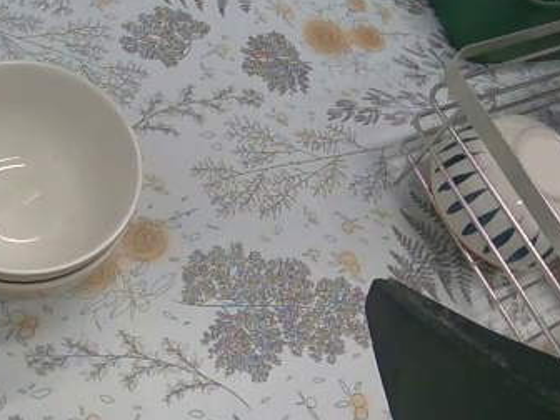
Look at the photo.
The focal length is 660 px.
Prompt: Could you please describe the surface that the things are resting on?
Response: They are resting on a light-coloured surface printed with flowers, ferns and leafy sprigs.

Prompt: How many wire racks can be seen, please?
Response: There is one wire rack in view.

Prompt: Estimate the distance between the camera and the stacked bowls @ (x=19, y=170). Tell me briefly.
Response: The camera is 342 mm from the stacked bowls @ (x=19, y=170).

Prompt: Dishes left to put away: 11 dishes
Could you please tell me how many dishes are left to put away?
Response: 11 dishes

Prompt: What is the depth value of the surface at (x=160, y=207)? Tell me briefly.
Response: 420 mm, roughly.

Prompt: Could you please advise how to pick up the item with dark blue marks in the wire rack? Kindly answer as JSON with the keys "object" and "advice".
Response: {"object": "item with dark blue marks in the wire rack", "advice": "Grip it gently and ease it clear of the wires without knocking it against them."}

